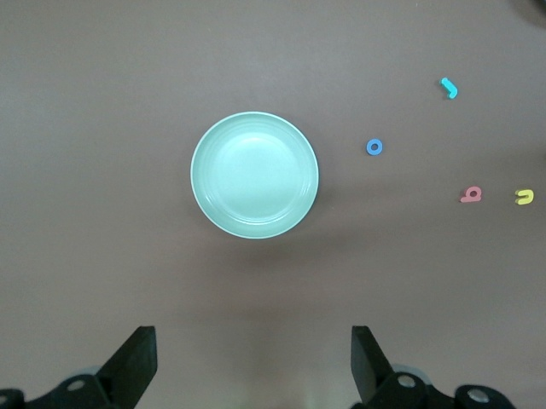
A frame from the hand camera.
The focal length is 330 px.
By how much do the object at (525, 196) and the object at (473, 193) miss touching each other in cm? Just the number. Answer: 5.4
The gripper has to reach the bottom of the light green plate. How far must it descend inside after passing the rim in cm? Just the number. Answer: 2.1
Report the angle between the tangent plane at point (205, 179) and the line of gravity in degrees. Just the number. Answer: 58
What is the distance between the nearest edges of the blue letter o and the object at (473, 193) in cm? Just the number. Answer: 15.5
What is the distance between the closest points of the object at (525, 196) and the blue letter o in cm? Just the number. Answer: 23.0
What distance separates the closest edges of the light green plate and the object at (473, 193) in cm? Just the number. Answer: 23.4
